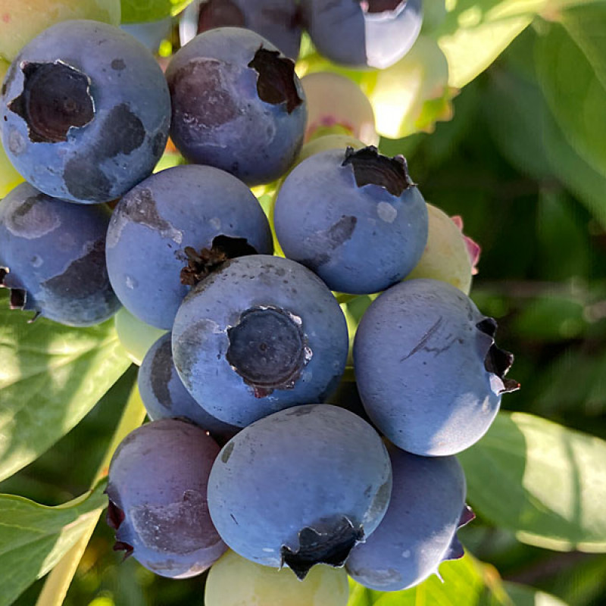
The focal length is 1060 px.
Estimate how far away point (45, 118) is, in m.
0.100
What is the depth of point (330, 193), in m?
0.102
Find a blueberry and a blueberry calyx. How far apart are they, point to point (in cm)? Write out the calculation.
Blueberry: at (301, 487), depth ≈ 9.2 cm
Blueberry calyx: at (268, 349), depth ≈ 9.6 cm
Offset across the image ≈ 1.2 cm
Depth offset = 9.6 − 9.2 = 0.4 cm
Straight-line distance = √(offset across the image² + depth offset²) = √(1.2² + 0.4²) = 1.3 cm
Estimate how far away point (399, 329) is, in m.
0.100
